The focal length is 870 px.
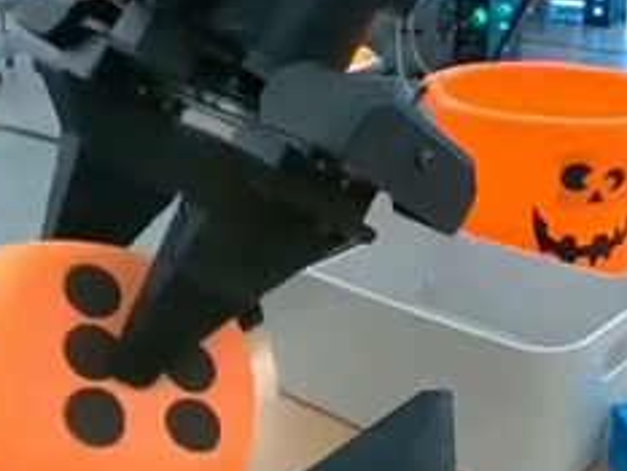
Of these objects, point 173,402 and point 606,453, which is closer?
point 173,402

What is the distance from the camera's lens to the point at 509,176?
48.9cm

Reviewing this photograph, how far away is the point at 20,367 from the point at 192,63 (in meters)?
0.095

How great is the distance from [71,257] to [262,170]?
0.069m

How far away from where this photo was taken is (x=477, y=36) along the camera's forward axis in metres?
4.827

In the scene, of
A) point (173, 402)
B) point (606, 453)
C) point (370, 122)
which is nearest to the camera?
point (370, 122)

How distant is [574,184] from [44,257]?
0.304m

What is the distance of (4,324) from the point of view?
0.254m

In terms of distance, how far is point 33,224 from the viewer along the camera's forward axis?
120.17 inches

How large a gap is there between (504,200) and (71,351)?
29.9 cm

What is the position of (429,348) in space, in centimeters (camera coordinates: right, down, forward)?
(5.0, 4.8, 37.1)

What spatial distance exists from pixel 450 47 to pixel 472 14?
0.239 meters

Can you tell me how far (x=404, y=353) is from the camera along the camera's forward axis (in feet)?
1.261

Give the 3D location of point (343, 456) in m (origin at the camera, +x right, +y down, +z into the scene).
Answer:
(0.003, 0.021, 0.086)

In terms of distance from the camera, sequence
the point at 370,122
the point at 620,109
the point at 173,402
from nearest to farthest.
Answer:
the point at 370,122 → the point at 173,402 → the point at 620,109

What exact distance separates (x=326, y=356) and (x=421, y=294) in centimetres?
13.1

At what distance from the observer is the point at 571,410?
35.0 cm

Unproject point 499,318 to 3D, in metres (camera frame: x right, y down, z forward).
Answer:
(0.110, 0.049, 0.509)

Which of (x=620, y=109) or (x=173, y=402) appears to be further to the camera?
(x=620, y=109)

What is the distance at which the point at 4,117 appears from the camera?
425.1 cm

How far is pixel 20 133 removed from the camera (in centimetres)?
404.6

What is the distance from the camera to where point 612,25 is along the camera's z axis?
441.3cm
